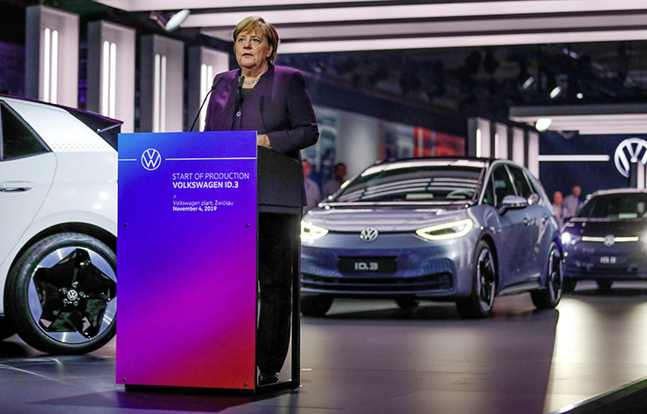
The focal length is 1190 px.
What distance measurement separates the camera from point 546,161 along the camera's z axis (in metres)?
46.4

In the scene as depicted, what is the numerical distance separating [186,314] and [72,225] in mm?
2377

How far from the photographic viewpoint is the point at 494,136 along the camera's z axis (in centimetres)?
3086

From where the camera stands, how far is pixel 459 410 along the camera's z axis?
5.18 m

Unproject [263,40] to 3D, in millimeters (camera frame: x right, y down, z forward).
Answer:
(-284, -790, 5633)

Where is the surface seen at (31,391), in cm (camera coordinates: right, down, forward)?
(-139, 88, 564)

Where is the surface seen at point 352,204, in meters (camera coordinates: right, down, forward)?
(0.27, -0.02, 11.08)

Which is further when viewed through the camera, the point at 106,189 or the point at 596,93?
the point at 596,93

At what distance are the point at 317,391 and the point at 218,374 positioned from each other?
616 millimetres

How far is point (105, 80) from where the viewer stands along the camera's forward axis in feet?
45.3

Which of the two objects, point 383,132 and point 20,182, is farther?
point 383,132

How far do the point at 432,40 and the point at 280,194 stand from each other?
36.4ft

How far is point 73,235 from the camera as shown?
24.6 feet

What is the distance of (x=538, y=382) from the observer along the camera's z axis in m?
6.19

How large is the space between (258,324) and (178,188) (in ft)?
2.46

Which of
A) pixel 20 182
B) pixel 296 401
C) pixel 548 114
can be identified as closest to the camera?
pixel 296 401

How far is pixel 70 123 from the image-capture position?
771cm

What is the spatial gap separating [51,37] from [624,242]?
7.79 m

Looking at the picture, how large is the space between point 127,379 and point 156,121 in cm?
986

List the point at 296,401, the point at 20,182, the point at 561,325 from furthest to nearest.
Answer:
the point at 561,325 → the point at 20,182 → the point at 296,401

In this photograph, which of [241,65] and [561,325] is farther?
[561,325]

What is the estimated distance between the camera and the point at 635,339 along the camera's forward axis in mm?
8969

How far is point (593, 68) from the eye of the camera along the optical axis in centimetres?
3136
